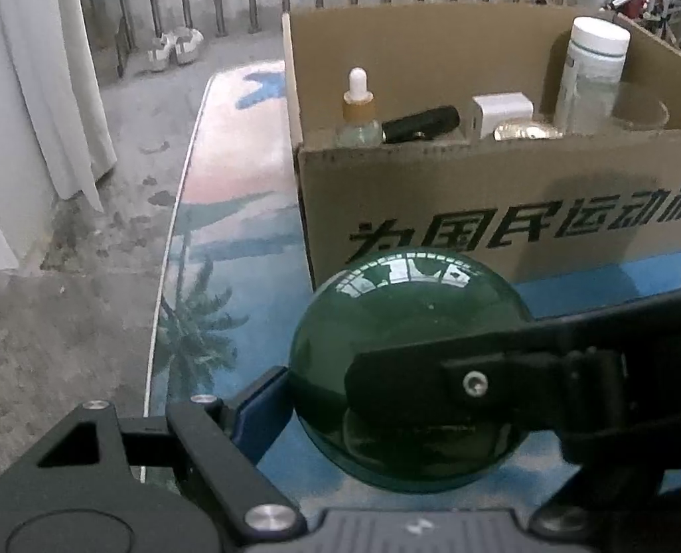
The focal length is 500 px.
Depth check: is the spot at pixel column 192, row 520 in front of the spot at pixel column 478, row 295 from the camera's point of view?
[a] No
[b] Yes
b
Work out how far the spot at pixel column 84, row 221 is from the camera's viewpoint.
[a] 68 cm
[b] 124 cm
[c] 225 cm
b
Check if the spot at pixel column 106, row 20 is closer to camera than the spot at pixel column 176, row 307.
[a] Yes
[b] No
b
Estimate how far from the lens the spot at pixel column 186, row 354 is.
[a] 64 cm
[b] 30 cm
b
